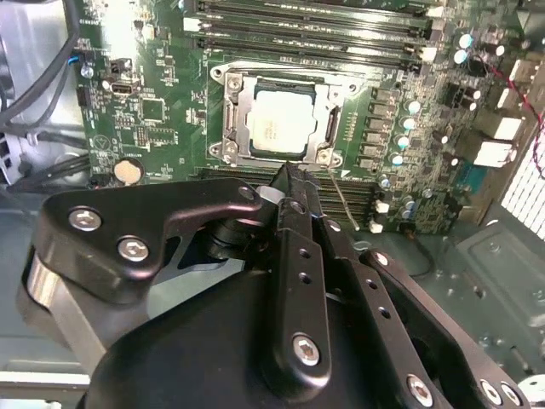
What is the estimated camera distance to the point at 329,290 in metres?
0.102

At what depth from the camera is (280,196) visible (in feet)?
0.437

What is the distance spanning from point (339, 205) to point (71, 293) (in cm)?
23.7

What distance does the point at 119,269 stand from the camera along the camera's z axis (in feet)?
0.211

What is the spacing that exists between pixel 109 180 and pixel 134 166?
0.092 ft

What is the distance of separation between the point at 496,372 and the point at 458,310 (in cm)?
16.6

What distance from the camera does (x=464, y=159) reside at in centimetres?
26.0

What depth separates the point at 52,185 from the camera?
0.285m

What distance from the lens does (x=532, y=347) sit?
0.583 ft

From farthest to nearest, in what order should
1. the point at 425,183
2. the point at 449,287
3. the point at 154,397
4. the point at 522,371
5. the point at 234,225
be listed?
the point at 425,183 → the point at 449,287 → the point at 522,371 → the point at 234,225 → the point at 154,397

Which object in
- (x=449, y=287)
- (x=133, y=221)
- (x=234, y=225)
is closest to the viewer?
(x=133, y=221)

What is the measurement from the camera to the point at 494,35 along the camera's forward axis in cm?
22.1

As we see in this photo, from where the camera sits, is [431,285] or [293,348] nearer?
[293,348]

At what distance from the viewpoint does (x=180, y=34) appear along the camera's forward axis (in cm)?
21.7

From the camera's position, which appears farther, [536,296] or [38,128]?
[38,128]

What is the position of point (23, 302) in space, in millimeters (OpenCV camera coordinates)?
(-57, 23, 77)

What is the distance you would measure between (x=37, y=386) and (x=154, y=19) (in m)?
0.212

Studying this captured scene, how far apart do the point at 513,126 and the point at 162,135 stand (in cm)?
24.4

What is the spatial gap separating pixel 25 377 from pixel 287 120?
0.670ft

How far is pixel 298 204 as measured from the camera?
125mm

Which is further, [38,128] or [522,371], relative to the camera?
[38,128]

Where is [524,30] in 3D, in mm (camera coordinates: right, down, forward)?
(165, -113, 218)

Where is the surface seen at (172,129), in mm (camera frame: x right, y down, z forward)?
(-72, -54, 248)
